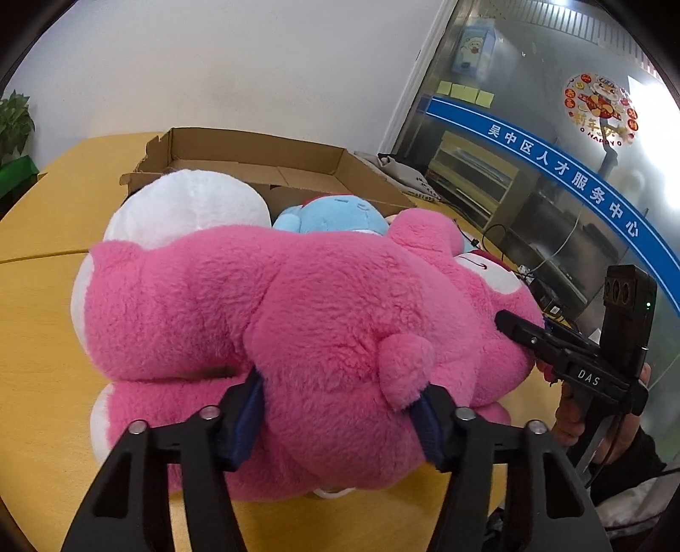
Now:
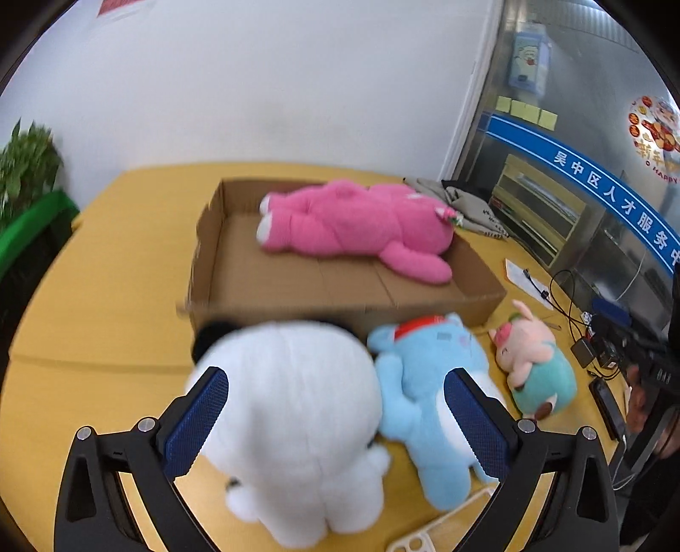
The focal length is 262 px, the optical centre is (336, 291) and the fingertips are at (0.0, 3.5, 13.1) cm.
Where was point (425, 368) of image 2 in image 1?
[317, 220]
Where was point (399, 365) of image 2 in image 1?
[296, 221]
